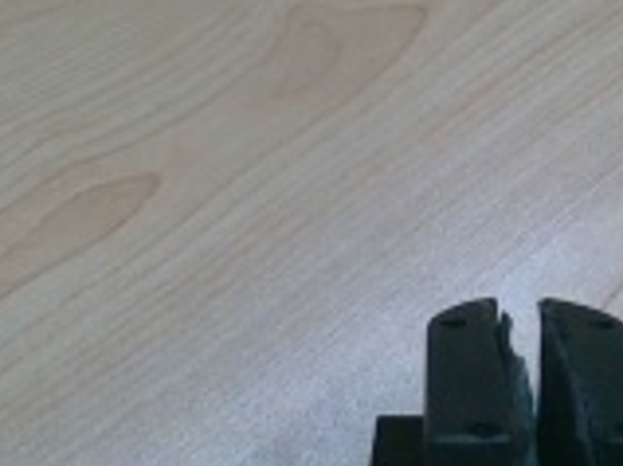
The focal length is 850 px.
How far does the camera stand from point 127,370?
141 millimetres

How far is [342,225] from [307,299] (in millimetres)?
16

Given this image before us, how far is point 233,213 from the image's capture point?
0.16 metres

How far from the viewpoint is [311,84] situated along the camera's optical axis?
0.570 ft

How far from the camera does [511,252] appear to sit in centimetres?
14.9

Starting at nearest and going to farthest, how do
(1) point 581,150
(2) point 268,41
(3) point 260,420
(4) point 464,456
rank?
(4) point 464,456
(3) point 260,420
(1) point 581,150
(2) point 268,41

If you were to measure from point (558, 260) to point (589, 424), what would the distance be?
0.07 metres

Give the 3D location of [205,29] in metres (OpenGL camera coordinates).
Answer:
(-0.021, 0.041, -0.183)

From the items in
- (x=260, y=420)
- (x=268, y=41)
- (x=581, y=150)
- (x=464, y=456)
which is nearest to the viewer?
(x=464, y=456)

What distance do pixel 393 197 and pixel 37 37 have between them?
0.08 m

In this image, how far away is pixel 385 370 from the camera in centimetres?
13.8

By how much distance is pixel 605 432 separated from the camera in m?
0.08

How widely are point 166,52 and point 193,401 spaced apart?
3.02 inches

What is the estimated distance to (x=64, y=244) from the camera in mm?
156

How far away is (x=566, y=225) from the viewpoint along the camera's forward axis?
0.15 meters

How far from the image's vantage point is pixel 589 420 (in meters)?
0.08

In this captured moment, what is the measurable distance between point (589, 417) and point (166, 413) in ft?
0.25

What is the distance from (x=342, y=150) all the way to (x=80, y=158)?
48 millimetres

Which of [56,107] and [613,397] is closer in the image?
[613,397]

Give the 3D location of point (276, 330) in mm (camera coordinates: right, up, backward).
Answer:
(-5, -16, -143)

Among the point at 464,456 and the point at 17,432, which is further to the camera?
the point at 17,432

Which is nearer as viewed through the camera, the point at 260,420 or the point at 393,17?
the point at 260,420

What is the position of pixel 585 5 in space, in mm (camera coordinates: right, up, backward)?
(59, 49, -182)
